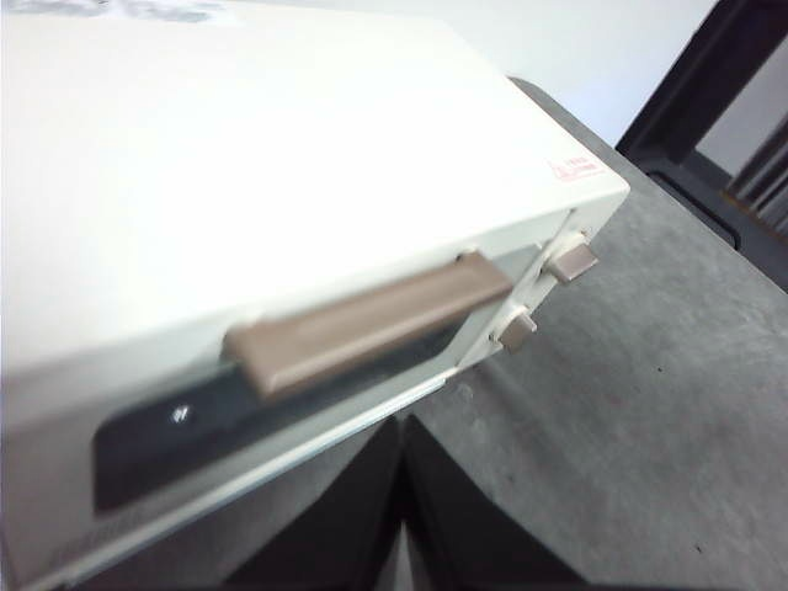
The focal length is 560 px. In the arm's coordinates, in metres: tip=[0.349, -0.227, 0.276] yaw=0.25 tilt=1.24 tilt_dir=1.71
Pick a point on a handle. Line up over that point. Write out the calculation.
Handle: pixel (286, 353)
Where the gripper would land: (359, 523)
Gap right in the picture ≈ -0.028 m
Gap up in the picture ≈ 0.062 m
Picture right, in the arm's axes = (cos(yaw), sin(yaw)) = (cos(0.25), sin(0.25)) = (0.969, 0.247)
Picture up, in the arm's axes = (-sin(yaw), cos(yaw)) = (-0.247, 0.969)
Move = gap right × picture right + gap up × picture up = -0.028 × (0.969, 0.247) + 0.062 × (-0.247, 0.969) = (-0.042, 0.053) m
Goal = tip + move = (0.349, -0.227) + (-0.042, 0.053) = (0.307, -0.174) m
Length of the move = √((-0.042)² + 0.053²) = 0.068 m
Lined up to begin with (within 0.02 m)? 0.068 ≥ 0.02, so no
